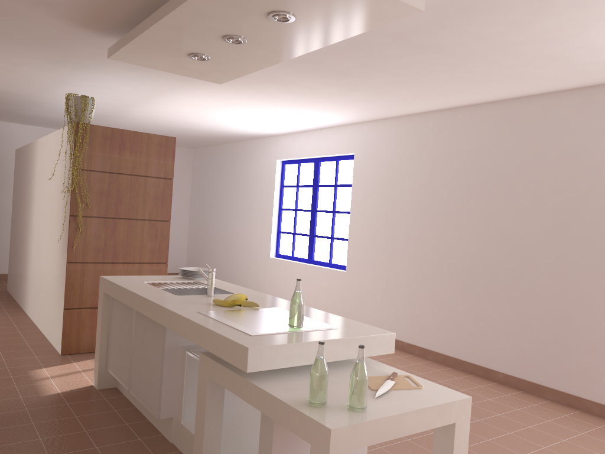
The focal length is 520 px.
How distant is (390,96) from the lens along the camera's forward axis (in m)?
4.83

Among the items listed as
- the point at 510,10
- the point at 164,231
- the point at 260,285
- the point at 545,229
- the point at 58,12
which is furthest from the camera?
the point at 260,285

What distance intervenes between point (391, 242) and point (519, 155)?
169 centimetres

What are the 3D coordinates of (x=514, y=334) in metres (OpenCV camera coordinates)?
(1.82, 0.93, 4.50)

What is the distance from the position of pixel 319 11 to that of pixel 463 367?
3.59 metres

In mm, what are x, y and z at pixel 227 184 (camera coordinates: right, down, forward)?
(-1269, -727, 8897)

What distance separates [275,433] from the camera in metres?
2.15

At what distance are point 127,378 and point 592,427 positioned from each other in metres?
3.19

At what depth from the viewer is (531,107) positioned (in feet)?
14.7

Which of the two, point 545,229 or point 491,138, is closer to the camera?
point 545,229

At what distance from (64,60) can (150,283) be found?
2154mm

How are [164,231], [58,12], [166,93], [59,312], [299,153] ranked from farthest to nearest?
[299,153]
[166,93]
[164,231]
[59,312]
[58,12]

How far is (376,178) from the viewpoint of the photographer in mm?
5975

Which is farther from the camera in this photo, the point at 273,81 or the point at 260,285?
the point at 260,285

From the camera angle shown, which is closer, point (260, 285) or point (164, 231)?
point (164, 231)

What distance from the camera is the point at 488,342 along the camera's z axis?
4.70 metres

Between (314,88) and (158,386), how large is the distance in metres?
2.96

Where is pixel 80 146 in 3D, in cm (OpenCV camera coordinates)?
(-189, -68, 446)

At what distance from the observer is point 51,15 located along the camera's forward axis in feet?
11.0

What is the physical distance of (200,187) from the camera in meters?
9.77

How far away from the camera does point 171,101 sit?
5765 mm

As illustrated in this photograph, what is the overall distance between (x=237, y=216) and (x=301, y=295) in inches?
245

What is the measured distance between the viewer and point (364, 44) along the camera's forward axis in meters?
3.47
